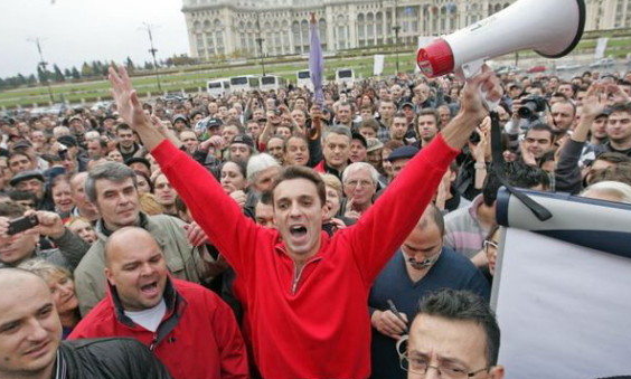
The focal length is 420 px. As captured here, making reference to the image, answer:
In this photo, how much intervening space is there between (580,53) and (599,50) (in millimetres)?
23768

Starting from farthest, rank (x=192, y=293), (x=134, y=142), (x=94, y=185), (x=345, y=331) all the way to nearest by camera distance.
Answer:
(x=134, y=142) > (x=94, y=185) > (x=192, y=293) > (x=345, y=331)

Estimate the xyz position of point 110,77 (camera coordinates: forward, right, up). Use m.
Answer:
(2.30, -1.14, 0.62)

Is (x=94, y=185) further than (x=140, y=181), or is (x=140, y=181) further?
(x=140, y=181)

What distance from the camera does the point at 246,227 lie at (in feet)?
6.86

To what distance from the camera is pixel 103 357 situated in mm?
1845

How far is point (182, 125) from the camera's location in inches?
404

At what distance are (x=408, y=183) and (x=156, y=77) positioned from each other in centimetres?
6304

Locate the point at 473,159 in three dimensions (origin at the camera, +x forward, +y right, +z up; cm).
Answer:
(510, 193, 37)

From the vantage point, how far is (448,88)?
60.6 feet

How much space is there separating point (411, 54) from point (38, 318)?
198 ft

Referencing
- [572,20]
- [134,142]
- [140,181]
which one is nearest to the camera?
[572,20]

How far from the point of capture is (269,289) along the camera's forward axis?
193 centimetres

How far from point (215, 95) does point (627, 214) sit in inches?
1300

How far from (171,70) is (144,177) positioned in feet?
208

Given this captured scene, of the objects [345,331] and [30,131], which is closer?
[345,331]

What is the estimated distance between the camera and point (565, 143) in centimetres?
391

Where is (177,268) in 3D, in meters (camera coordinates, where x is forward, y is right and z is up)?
(2.91, -0.98, -0.56)

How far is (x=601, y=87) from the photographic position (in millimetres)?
3875

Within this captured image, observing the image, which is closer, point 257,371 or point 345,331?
point 345,331

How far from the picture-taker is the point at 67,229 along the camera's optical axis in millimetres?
3167

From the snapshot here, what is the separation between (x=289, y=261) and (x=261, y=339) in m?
0.39

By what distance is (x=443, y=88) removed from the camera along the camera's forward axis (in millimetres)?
17547
